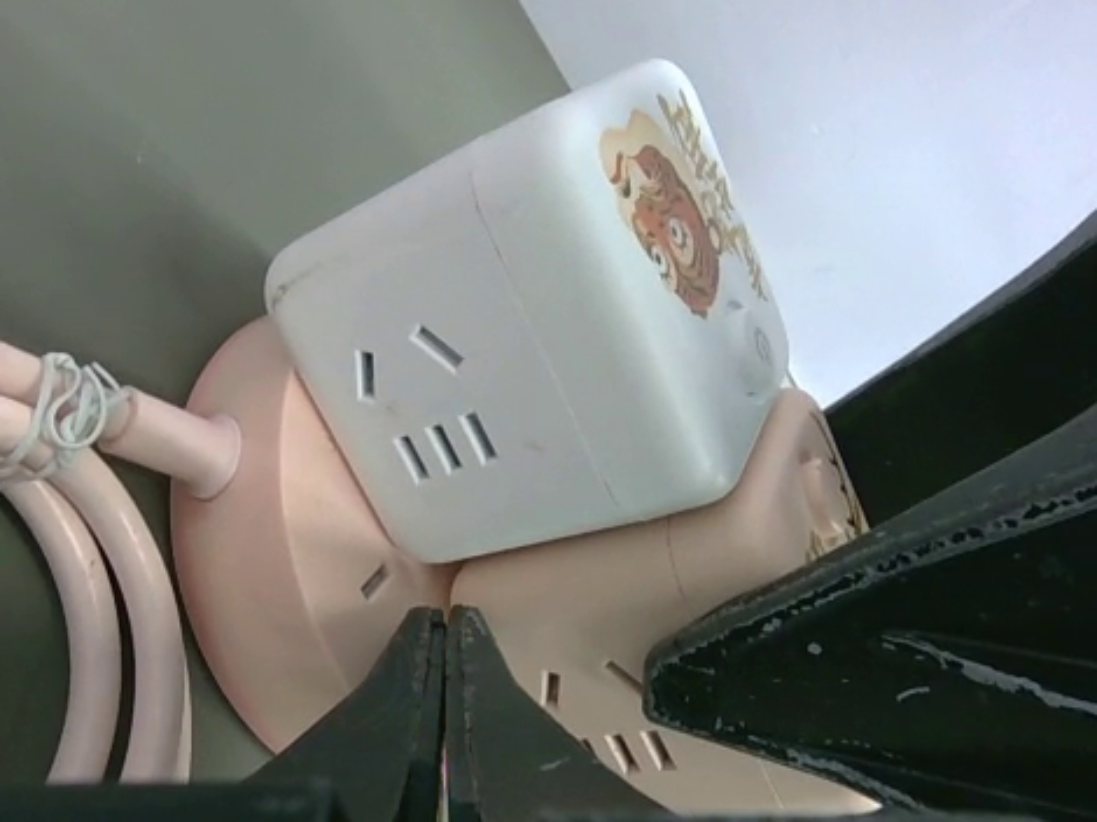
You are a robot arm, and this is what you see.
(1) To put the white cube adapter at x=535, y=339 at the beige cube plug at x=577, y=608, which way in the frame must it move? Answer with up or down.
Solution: Down.
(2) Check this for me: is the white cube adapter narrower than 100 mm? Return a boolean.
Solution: True
